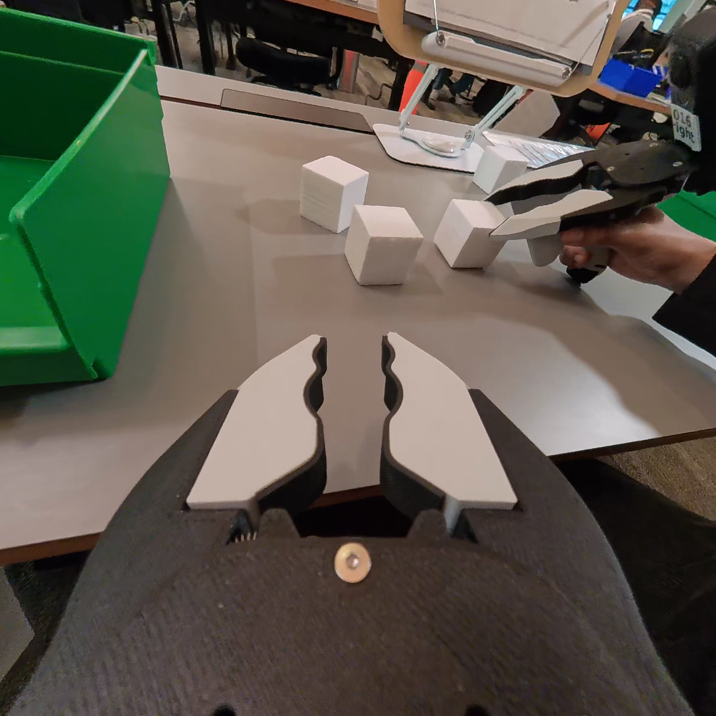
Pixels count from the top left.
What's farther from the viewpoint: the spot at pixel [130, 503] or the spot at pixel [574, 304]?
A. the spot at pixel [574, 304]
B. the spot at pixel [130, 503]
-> A
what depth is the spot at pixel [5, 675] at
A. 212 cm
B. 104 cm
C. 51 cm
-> C
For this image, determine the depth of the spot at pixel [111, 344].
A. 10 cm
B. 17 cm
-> B
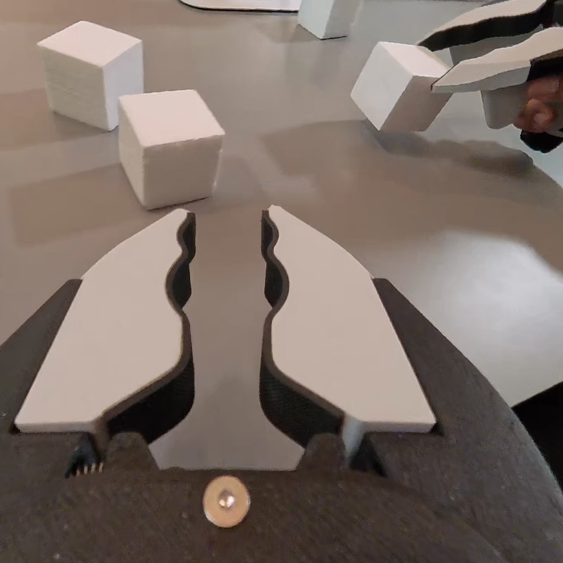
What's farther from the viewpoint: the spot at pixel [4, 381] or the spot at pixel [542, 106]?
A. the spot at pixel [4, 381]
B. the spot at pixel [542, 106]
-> B
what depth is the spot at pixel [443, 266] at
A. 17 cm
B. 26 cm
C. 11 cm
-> B
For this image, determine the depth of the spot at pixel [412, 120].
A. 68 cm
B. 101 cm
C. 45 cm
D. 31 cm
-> D
